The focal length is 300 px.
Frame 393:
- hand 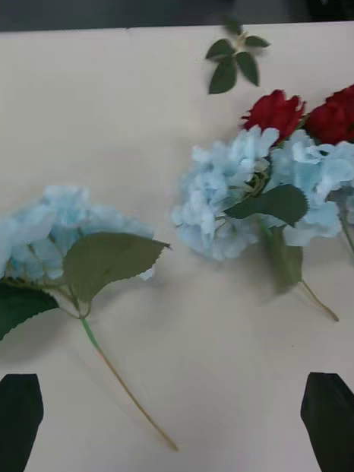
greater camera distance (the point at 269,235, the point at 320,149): point at 269,235
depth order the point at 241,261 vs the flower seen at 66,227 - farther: point at 241,261
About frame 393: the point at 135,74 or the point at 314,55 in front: point at 135,74
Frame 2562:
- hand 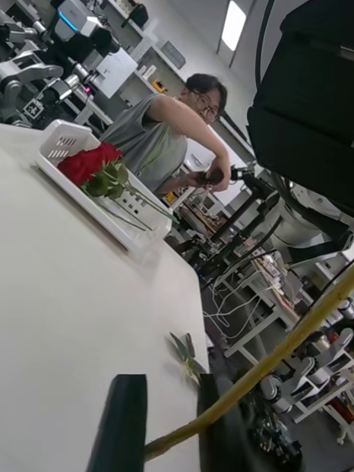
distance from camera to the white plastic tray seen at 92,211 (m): 0.689
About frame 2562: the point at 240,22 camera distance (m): 4.283
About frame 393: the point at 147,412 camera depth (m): 0.311
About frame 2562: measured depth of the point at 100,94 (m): 2.933
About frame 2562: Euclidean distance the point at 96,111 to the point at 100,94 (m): 0.252
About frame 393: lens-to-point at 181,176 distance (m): 0.385
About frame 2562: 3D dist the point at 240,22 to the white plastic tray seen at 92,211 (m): 4.851
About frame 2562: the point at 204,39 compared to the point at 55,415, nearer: point at 55,415
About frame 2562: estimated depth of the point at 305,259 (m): 0.468
